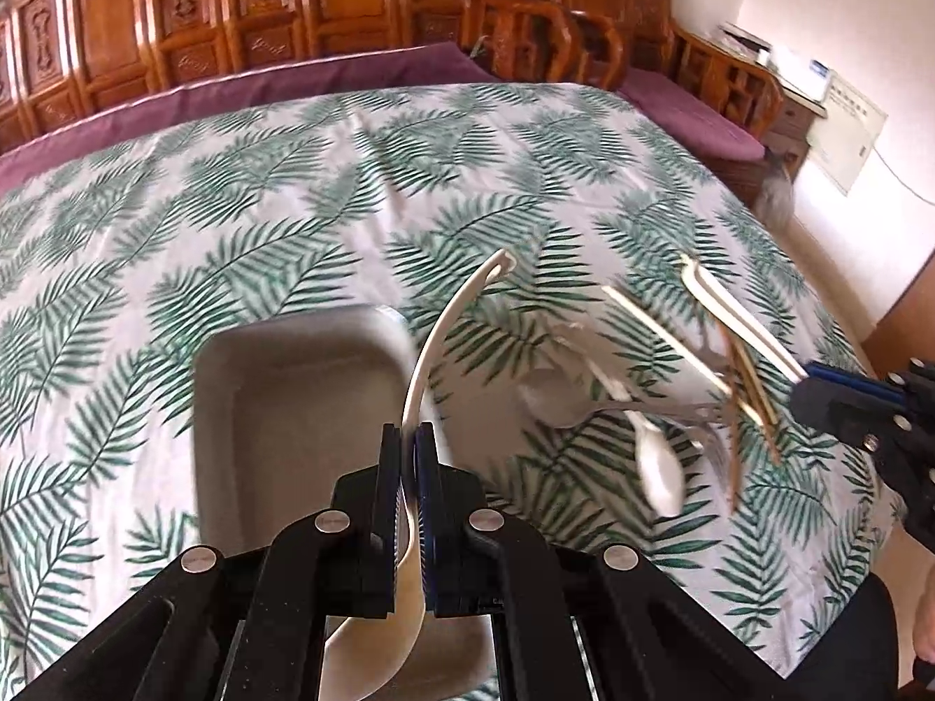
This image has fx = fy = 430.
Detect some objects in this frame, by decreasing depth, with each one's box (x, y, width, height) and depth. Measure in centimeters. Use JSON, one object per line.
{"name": "purple seat cushion", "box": [616, 68, 149, 94], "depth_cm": 81.8}
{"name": "wooden chopstick", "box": [720, 325, 22, 189], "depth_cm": 26.1}

